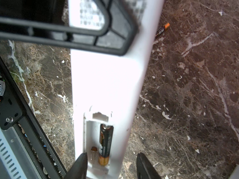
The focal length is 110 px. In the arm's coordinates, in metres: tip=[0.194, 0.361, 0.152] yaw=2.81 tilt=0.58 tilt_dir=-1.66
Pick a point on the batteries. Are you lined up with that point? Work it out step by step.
Batteries: pixel (105, 144)
Where the gripper would land: (110, 159)
Gap right in the image ≈ -0.003 m
Gap up in the image ≈ 0.015 m
Image right, in the arm's axes = (cos(yaw), sin(yaw)) = (cos(2.81), sin(2.81)) = (-0.946, 0.326)
Image up, in the arm's axes = (-sin(yaw), cos(yaw)) = (-0.326, -0.946)
Move = gap right · image right + gap up · image up = -0.003 · (-0.946, 0.326) + 0.015 · (-0.326, -0.946) = (-0.002, -0.015) m
Target = tip + move = (0.194, 0.361) + (-0.002, -0.015) = (0.192, 0.346) m
Length of the move = √((-0.002)² + (-0.015)²) = 0.015 m
Lined up (within 0.02 m)? 0.015 < 0.02, so yes
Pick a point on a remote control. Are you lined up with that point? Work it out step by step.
Remote control: pixel (105, 78)
Where the gripper would land: (110, 159)
Gap right in the image ≈ 0.002 m
Gap up in the image ≈ 0.059 m
Image right, in the arm's axes = (cos(yaw), sin(yaw)) = (cos(2.81), sin(2.81)) = (-0.946, 0.326)
Image up, in the arm's axes = (-sin(yaw), cos(yaw)) = (-0.326, -0.946)
Move = gap right · image right + gap up · image up = 0.002 · (-0.946, 0.326) + 0.059 · (-0.326, -0.946) = (-0.021, -0.055) m
Target = tip + move = (0.194, 0.361) + (-0.021, -0.055) = (0.173, 0.306) m
Length of the move = √((-0.021)² + (-0.055)²) = 0.059 m
Lined up (within 0.02 m)? 0.059 ≥ 0.02, so no
